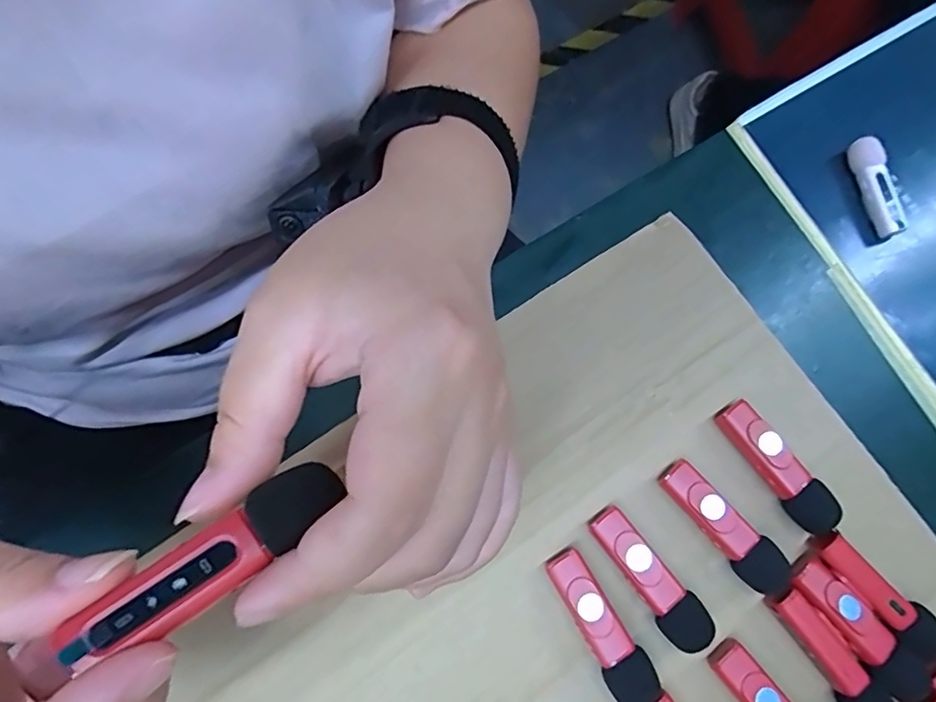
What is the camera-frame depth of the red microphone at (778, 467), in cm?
25.2
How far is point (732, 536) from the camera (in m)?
0.235
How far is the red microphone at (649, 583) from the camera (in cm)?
23.8
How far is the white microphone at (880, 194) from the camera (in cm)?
35.5
